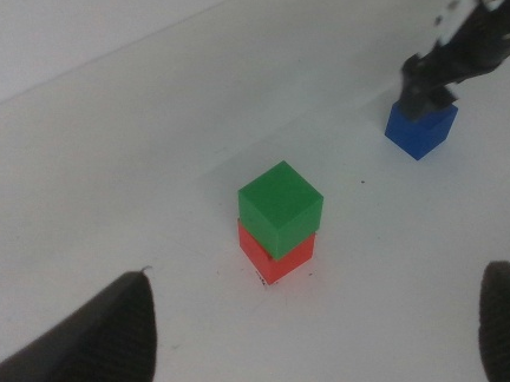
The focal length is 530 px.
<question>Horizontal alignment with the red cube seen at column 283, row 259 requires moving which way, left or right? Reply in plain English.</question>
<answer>From the hand's current position, the red cube seen at column 283, row 259 is to the left.</answer>
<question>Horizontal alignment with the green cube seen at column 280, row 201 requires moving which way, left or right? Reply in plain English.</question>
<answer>From the hand's current position, the green cube seen at column 280, row 201 is to the left.</answer>
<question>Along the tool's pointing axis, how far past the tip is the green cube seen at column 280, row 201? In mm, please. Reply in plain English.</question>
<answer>For the fingertips to be even with the green cube seen at column 280, row 201, the arm must advance 285 mm.</answer>
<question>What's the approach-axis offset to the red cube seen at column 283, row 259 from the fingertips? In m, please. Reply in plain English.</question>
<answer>The axial distance from the jaws to the red cube seen at column 283, row 259 is 0.306 m.</answer>
